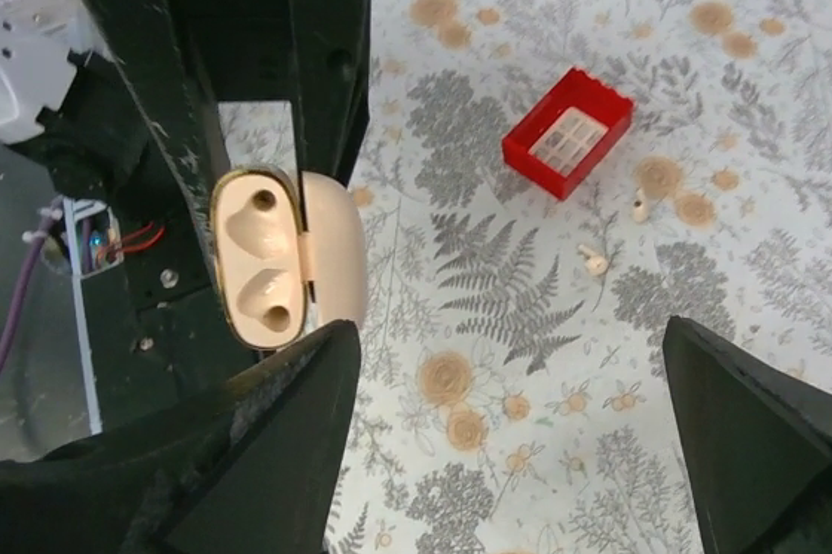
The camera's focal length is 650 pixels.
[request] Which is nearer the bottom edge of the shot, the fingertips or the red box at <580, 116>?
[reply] the fingertips
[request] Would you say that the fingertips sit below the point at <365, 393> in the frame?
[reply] no
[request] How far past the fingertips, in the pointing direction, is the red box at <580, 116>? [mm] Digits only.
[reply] 370
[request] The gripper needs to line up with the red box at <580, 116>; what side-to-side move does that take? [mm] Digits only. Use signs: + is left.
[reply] -58
